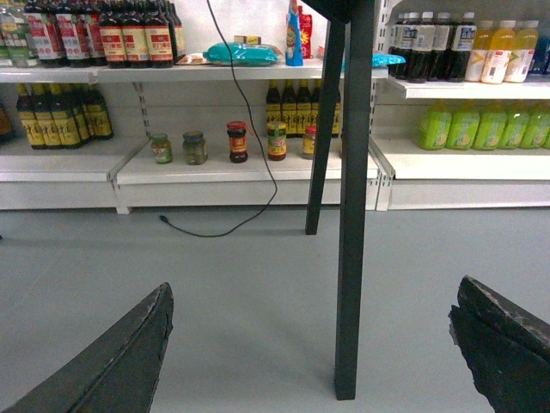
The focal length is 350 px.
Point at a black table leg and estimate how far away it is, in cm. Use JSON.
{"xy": [359, 33], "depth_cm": 46.1}
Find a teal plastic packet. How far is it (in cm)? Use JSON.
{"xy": [247, 55], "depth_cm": 105.1}
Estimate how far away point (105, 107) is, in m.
1.421
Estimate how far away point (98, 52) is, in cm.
115.8
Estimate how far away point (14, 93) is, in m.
1.402
